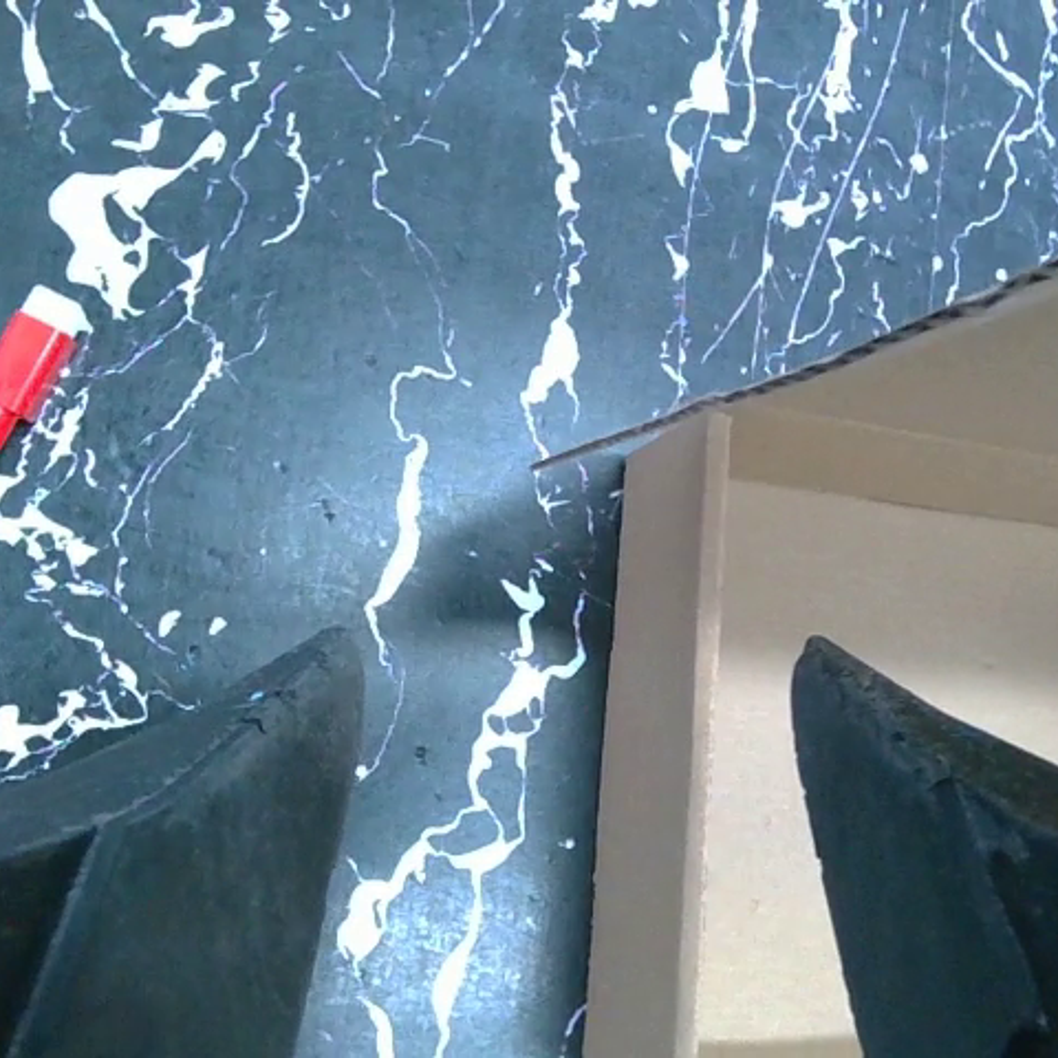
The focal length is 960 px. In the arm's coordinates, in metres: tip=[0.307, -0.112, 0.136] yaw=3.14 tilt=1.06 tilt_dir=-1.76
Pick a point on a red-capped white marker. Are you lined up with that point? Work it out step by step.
Red-capped white marker: at (31, 351)
Going straight down, the gripper lands at: (443, 667)
Offset right in the image: about -0.105 m
Offset up in the image: about 0.075 m
Image right, in the arm's axes = (cos(yaw), sin(yaw)) = (cos(3.14), sin(3.14)) = (-1.000, 0.002)
Image up, in the arm's axes = (-sin(yaw), cos(yaw)) = (-0.002, -1.000)
Move = offset right * image right + offset up * image up = -0.105 * (-1.000, 0.002) + 0.075 * (-0.002, -1.000) = (0.105, -0.075) m
New position = tip + move = (0.307, -0.112) + (0.105, -0.075) = (0.412, -0.187) m
Distance to move = sqrt(0.105^2 + (-0.075)^2) = 0.129 m
Lined up (within 0.02 m)? 0.129 >= 0.02, so no
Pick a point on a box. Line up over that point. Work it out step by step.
Box: at (856, 508)
Going straight down, the gripper lands at: (443, 667)
Offset right in the image: about 0.129 m
Offset up in the image: about 0.051 m
Image right, in the arm's axes = (cos(yaw), sin(yaw)) = (cos(3.14), sin(3.14)) = (-1.000, 0.002)
Image up, in the arm's axes = (-sin(yaw), cos(yaw)) = (-0.002, -1.000)
Move = offset right * image right + offset up * image up = 0.129 * (-1.000, 0.002) + 0.051 * (-0.002, -1.000) = (-0.129, -0.051) m
New position = tip + move = (0.307, -0.112) + (-0.129, -0.051) = (0.178, -0.163) m
Distance to move = sqrt((-0.129)^2 + (-0.051)^2) = 0.139 m
Lined up to begin with (within 0.02 m)? 0.139 >= 0.02, so no
